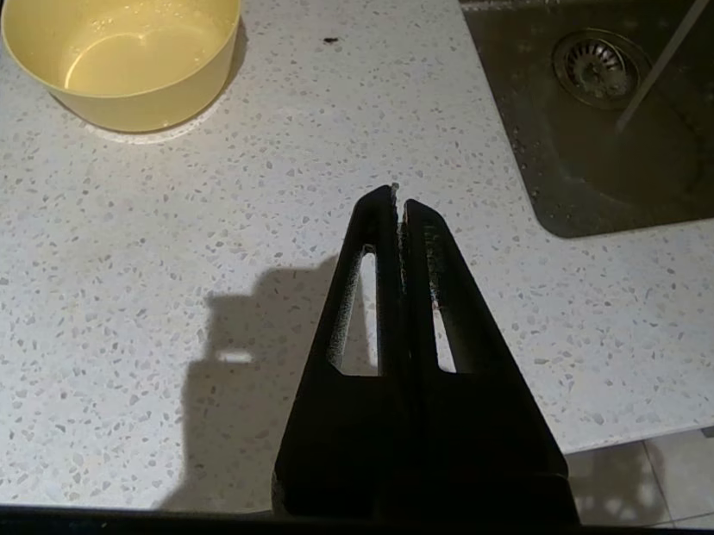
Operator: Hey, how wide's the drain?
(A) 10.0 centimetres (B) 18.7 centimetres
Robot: (A)
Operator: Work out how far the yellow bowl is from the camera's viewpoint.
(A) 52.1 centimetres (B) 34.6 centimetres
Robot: (B)
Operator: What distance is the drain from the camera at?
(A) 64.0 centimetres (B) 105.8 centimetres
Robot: (A)
